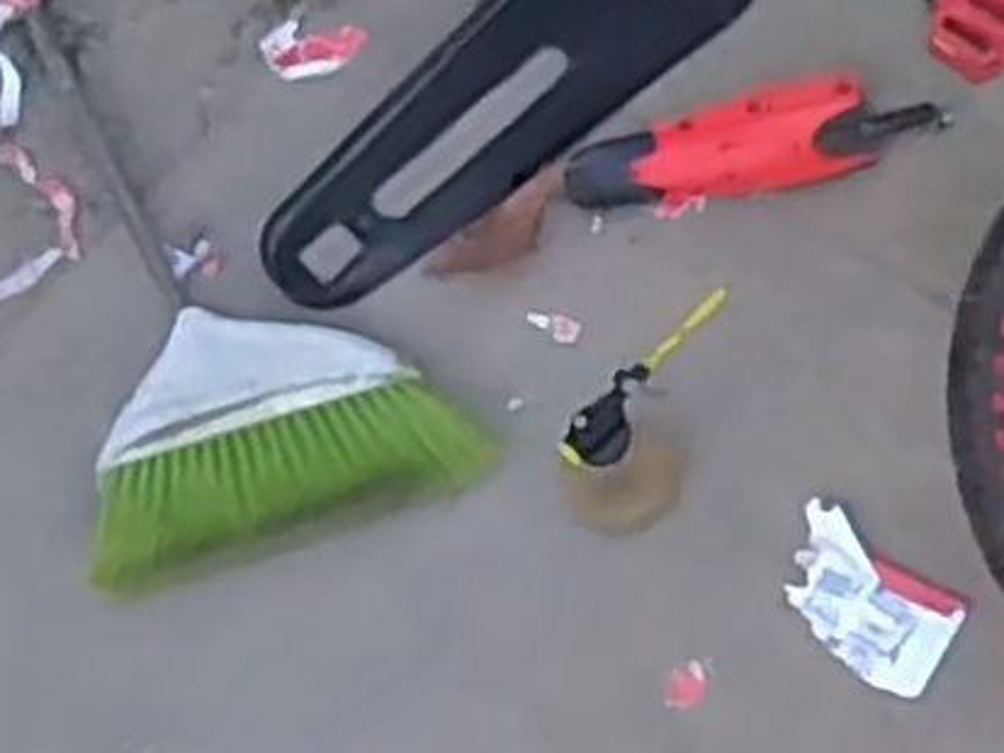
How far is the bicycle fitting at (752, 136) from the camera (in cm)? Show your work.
Endpoints: (561, 193), (941, 111)
True size ≈ 30.8 cm
Size in the image = √((941 − 561)² + (193 − 111)²) = 389 px
Focal length ≈ 1660 px
Distance = focal length × true size / size in the image = 1660 × 30.8 / 389 = 131.4 cm
